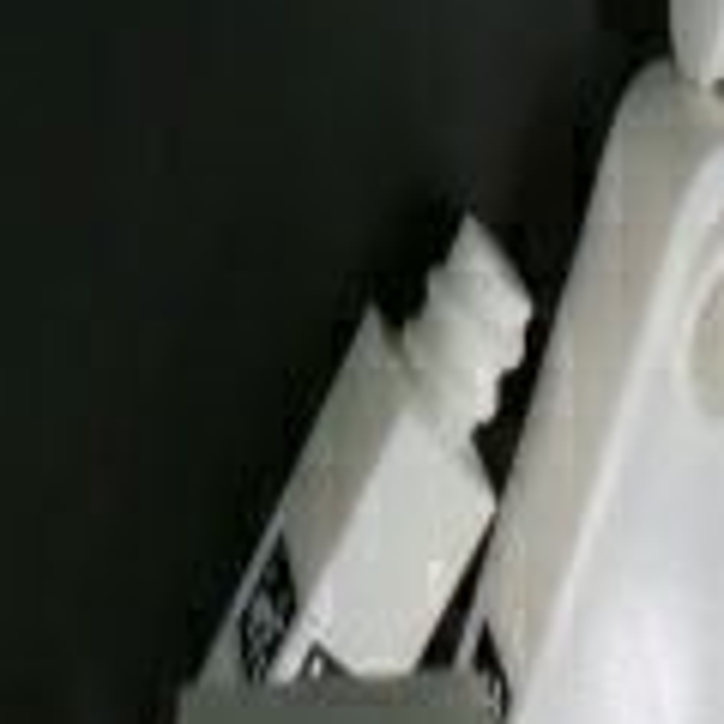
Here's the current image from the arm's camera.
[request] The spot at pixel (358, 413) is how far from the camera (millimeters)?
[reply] About 232 mm
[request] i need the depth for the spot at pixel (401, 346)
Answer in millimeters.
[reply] About 233 mm
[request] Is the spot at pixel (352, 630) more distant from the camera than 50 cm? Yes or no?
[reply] No
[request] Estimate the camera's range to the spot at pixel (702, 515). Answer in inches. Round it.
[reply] About 11 in
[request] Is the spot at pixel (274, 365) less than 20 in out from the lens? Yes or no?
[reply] Yes
